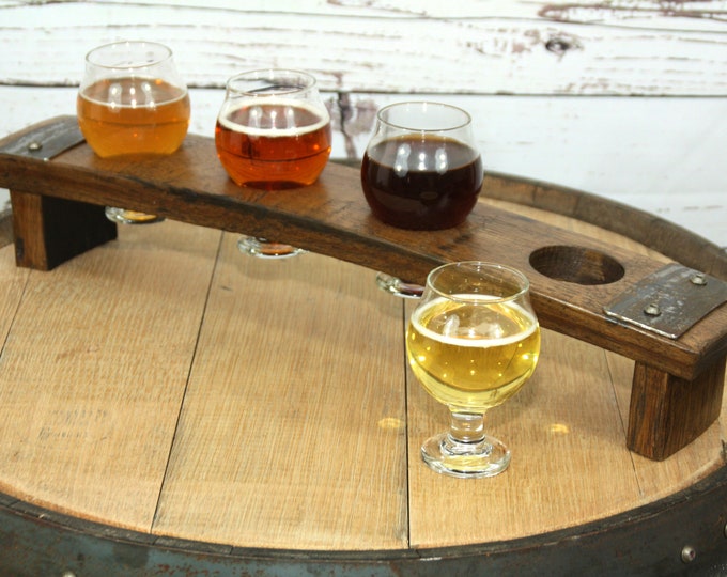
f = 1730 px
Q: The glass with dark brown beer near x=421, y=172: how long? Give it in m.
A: 0.108m
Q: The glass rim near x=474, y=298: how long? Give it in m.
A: 0.051m
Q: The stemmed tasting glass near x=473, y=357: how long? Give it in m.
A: 0.105m
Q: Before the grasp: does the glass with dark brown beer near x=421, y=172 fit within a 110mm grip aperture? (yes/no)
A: yes
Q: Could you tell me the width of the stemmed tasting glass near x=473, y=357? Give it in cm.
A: 6.4cm
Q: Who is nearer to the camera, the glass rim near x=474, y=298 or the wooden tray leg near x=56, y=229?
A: the glass rim
